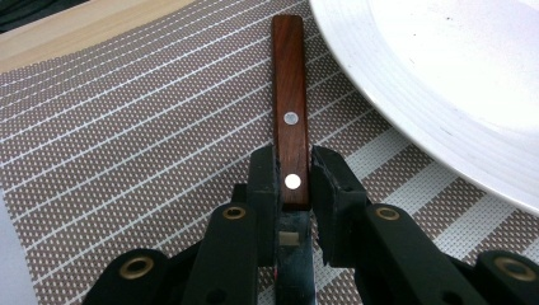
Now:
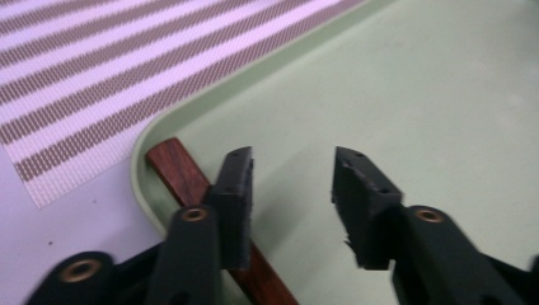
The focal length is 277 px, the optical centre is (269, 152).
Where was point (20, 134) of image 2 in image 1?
out of view
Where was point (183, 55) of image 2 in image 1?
out of view
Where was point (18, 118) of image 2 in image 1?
out of view
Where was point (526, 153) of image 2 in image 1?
out of view
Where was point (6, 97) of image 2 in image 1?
out of view
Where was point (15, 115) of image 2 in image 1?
out of view
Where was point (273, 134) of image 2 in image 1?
out of view
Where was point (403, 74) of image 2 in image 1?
out of view
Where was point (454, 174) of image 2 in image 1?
out of view
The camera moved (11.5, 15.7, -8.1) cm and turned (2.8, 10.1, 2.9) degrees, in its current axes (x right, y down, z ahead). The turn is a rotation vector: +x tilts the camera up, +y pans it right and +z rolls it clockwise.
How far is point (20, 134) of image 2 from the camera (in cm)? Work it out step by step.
Same point in image 1: out of view, so can't triangulate
Estimated depth ≈ 13.2 cm
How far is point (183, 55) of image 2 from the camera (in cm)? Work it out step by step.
Same point in image 1: out of view, so can't triangulate
Estimated depth ≈ 16.8 cm
